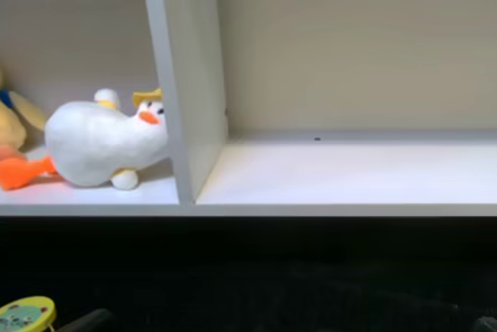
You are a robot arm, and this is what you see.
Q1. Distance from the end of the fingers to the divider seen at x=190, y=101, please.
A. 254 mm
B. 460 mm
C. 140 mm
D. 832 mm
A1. A.

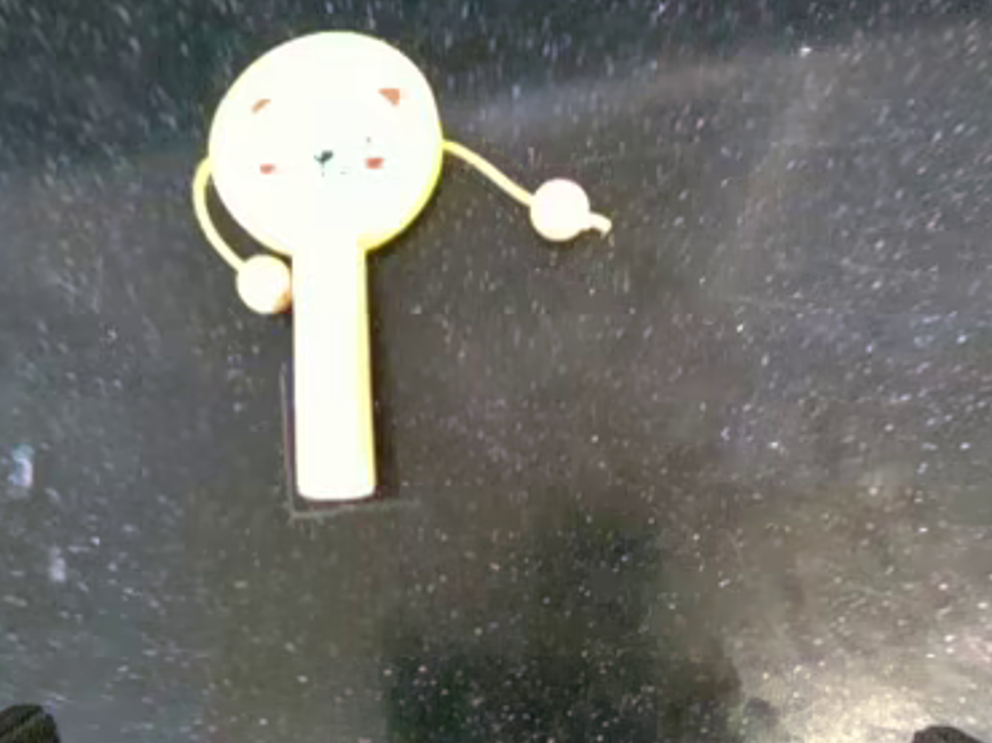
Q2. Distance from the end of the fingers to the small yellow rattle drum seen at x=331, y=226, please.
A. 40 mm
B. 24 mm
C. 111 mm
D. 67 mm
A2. C.

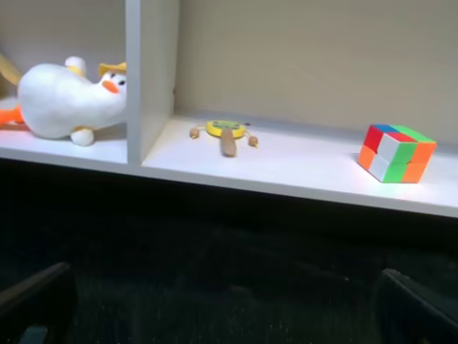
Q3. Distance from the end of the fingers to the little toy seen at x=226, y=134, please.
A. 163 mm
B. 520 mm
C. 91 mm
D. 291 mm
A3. D.

